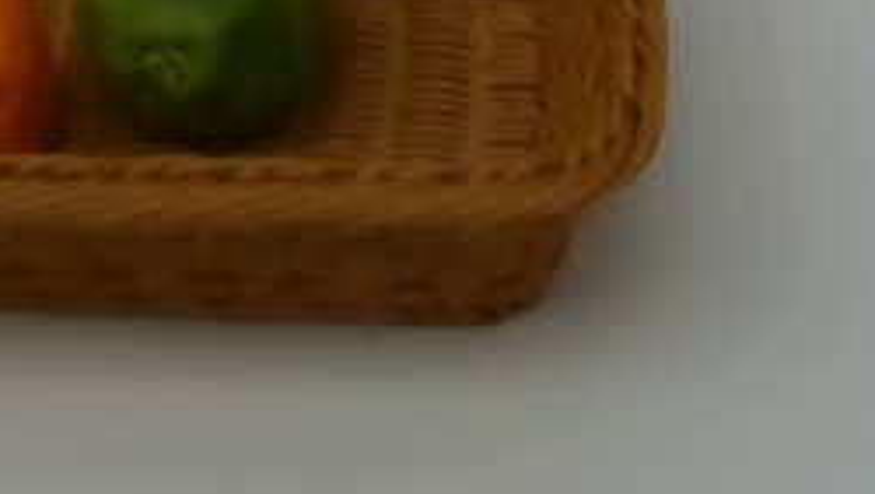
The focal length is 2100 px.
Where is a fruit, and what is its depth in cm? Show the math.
Pixel: (204, 1)
Endpoints: (78, 7), (327, 7)
Size in pixels = 327 − 78 = 249 px
Actual size ≈ 6.5 cm
Depth = focal length × actual size / size in pixels = 2100 × 6.5 / 249 = 54.8 cm
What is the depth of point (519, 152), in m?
0.597
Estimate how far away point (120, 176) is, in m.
0.491
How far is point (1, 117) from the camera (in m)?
0.537
